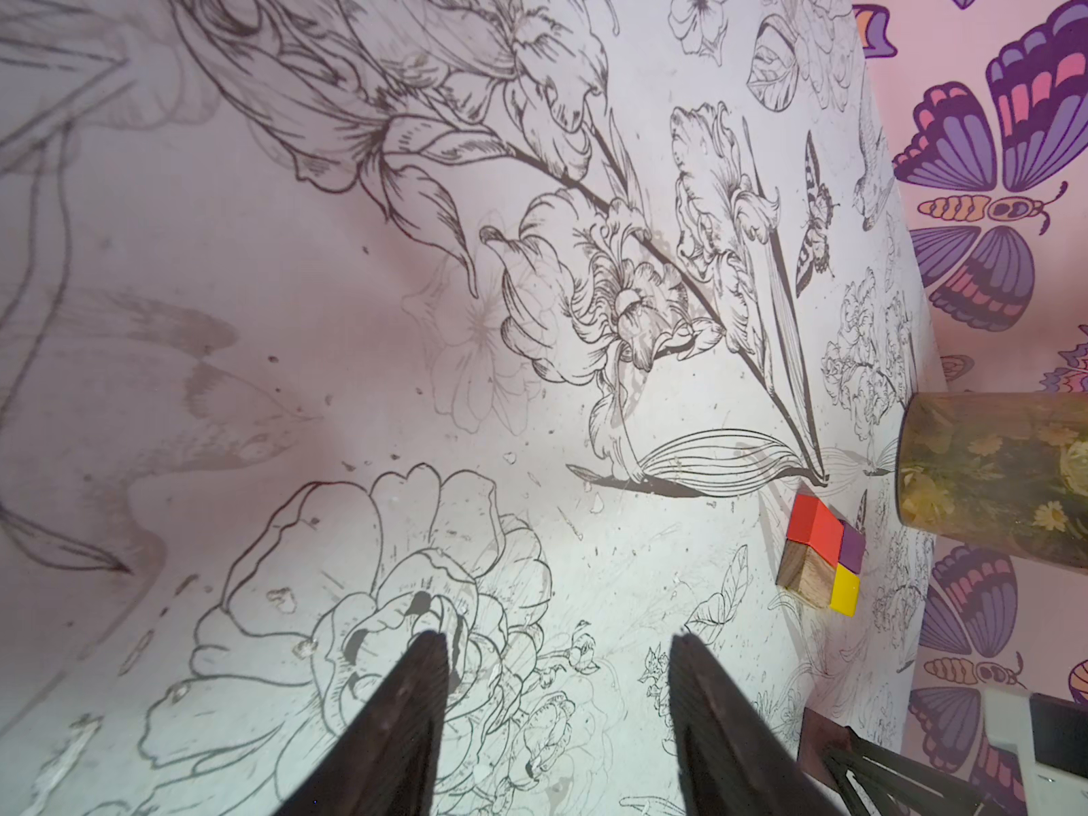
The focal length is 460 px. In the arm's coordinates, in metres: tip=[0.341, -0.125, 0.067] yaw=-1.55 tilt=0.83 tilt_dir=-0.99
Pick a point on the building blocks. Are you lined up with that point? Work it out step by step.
Building blocks: pixel (818, 553)
Going straight down, the gripper lands at: (433, 572)
Gap right in the image ≈ 0.269 m
Gap up in the image ≈ -0.062 m (measured parallel to the ground, though from here the point appears above the landing spot)
Image right, in the arm's axes = (cos(yaw), sin(yaw)) = (cos(-1.55), sin(-1.55)) = (0.021, -1.000)
Image up, in the arm's axes = (-sin(yaw), cos(yaw)) = (1.000, 0.021)
Move = gap right × image right + gap up × image up = 0.269 × (0.021, -1.000) + (-0.062) × (1.000, 0.021) = (-0.056, -0.270) m
Target = tip + move = (0.341, -0.125) + (-0.056, -0.270) = (0.285, -0.395) m
Length of the move = √((-0.056)² + (-0.270)²) = 0.276 m
Lined up (within 0.02 m)? 0.276 ≥ 0.02, so no
